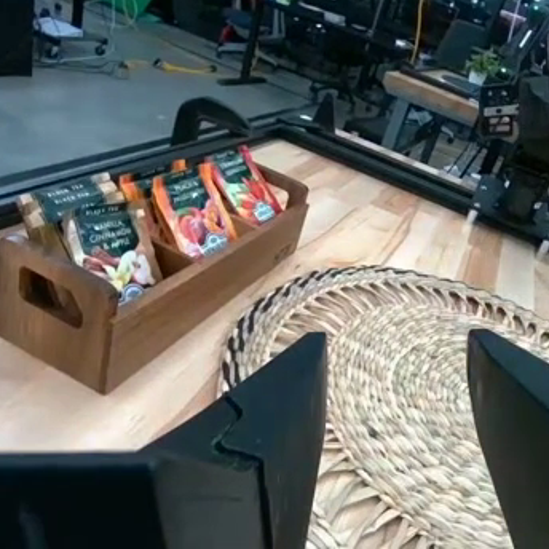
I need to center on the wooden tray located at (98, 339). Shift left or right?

Left

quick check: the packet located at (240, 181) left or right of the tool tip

Left

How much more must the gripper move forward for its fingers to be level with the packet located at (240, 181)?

32.9 centimetres

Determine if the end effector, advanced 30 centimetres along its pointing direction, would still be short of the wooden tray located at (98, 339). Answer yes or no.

No

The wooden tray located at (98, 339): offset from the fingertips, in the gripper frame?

Left by 14.4 centimetres, down by 7.1 centimetres, forward by 14.2 centimetres

